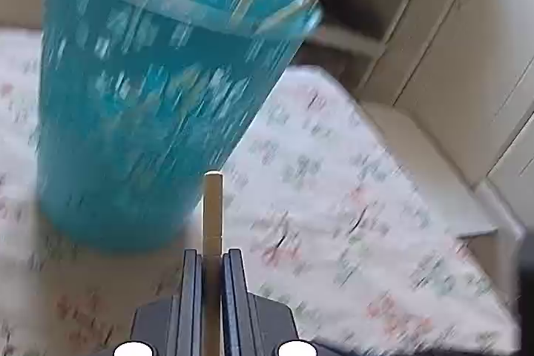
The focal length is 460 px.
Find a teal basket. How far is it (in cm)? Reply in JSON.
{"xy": [151, 90], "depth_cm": 18.1}
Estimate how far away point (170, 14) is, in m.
0.157
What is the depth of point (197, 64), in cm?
17.4
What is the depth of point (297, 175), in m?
0.380
